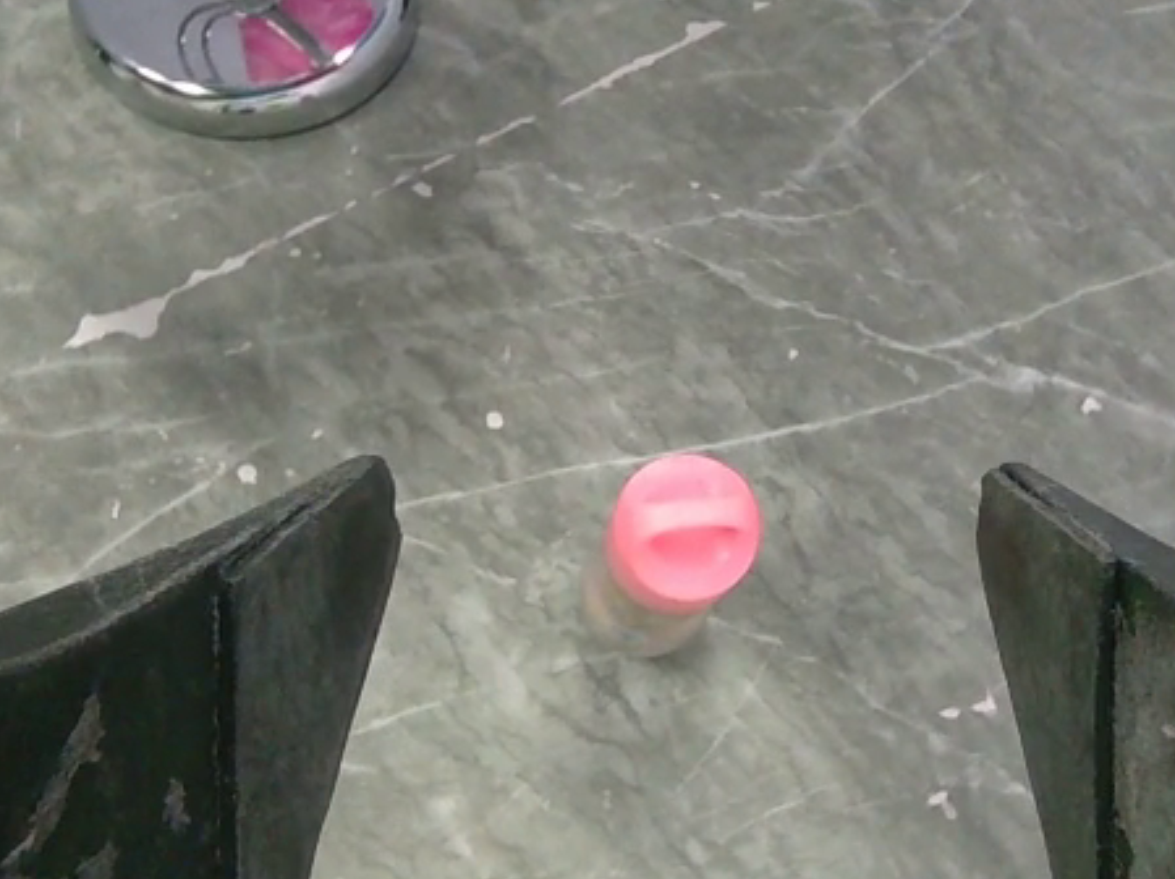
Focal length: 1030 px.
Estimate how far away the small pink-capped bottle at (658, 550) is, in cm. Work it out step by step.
Physical size ≈ 3.9 cm
Edges: (607, 528), (737, 585)
Size in the image = sqrt((737 - 607)^2 + (585 - 528)^2) = 142 px
Depth = focal length * physical size / size in the image = 1030 * 3.9 / 142 = 28.3 cm
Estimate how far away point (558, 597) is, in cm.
39.3
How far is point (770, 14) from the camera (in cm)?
52.7
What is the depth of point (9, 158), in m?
0.422
